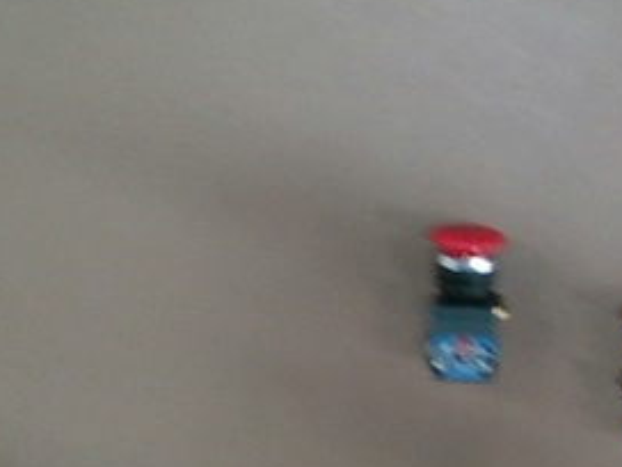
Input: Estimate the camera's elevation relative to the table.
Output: roughly 0.471 metres
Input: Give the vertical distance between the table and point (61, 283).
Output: roughly 0.000 metres
